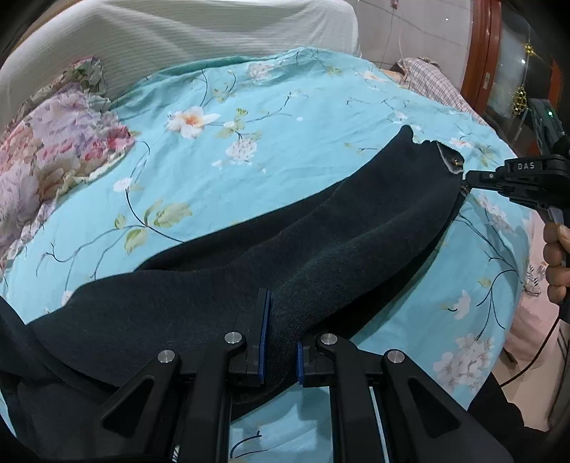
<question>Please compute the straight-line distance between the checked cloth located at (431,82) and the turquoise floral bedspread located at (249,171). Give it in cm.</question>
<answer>150.3 cm</answer>
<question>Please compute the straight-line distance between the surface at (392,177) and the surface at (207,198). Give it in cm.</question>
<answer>19.1 cm</answer>
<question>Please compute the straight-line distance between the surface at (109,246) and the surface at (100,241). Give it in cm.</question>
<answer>2.0 cm</answer>
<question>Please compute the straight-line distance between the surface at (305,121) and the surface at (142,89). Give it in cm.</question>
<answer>35.6 cm</answer>
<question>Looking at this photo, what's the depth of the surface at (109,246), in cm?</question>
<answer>18.6 cm</answer>
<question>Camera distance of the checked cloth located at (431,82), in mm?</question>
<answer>872 mm</answer>
